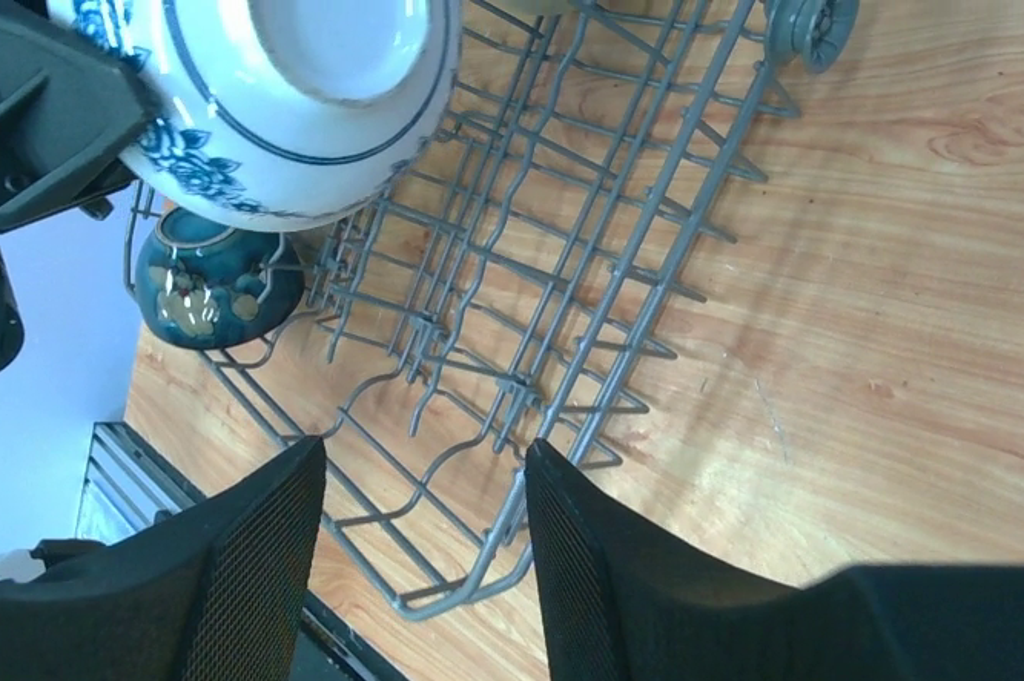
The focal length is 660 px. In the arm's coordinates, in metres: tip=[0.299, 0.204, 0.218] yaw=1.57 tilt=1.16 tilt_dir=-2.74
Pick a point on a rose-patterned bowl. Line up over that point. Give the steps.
Rose-patterned bowl: pixel (304, 85)
Where the gripper would land: (736, 452)
Gap right in the image ≈ -0.016 m
Gap up in the image ≈ 0.085 m
Image right, in the arm's axes = (cos(yaw), sin(yaw)) = (cos(1.57), sin(1.57)) = (0.001, 1.000)
Image up, in the arm's axes = (-sin(yaw), cos(yaw)) = (-1.000, 0.001)
Move = gap right × image right + gap up × image up = -0.016 × (0.001, 1.000) + 0.085 × (-1.000, 0.001) = (-0.085, -0.016) m
Goal = tip + move = (0.299, 0.204) + (-0.085, -0.016) = (0.214, 0.188) m
Distance to move = √((-0.085)² + (-0.016)²) = 0.086 m
Lined up to begin with (within 0.02 m)? 0.086 ≥ 0.02, so no
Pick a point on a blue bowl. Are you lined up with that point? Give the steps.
Blue bowl: pixel (204, 259)
Where the gripper would land: (736, 452)
Gap right in the image ≈ -0.305 m
Gap up in the image ≈ 0.129 m
Image right, in the arm's axes = (cos(yaw), sin(yaw)) = (cos(1.57), sin(1.57)) = (0.001, 1.000)
Image up, in the arm's axes = (-sin(yaw), cos(yaw)) = (-1.000, 0.001)
Move = gap right × image right + gap up × image up = -0.305 × (0.001, 1.000) + 0.129 × (-1.000, 0.001) = (-0.129, -0.305) m
Goal = tip + move = (0.299, 0.204) + (-0.129, -0.305) = (0.170, -0.101) m
Distance to move = √((-0.129)² + (-0.305)²) = 0.331 m
Lined up (within 0.02 m)? 0.331 ≥ 0.02, so no
